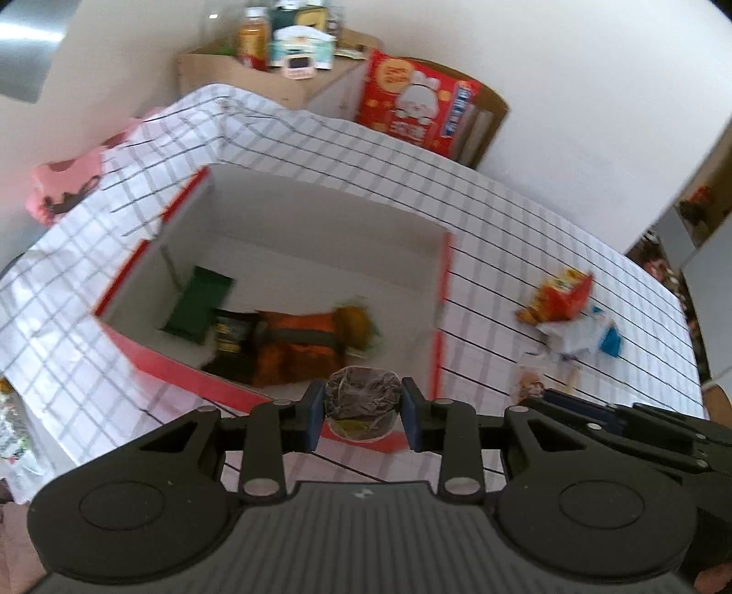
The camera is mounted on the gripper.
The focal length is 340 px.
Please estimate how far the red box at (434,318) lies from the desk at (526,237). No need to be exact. About 35cm, straight-line.
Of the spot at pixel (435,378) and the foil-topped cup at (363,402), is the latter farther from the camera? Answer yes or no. no
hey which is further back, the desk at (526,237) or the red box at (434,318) The desk is the more distant one.
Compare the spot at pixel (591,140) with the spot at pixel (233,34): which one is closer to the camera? That would be the spot at pixel (233,34).
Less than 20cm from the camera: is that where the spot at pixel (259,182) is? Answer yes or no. no
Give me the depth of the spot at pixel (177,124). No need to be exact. 48cm, roughly.
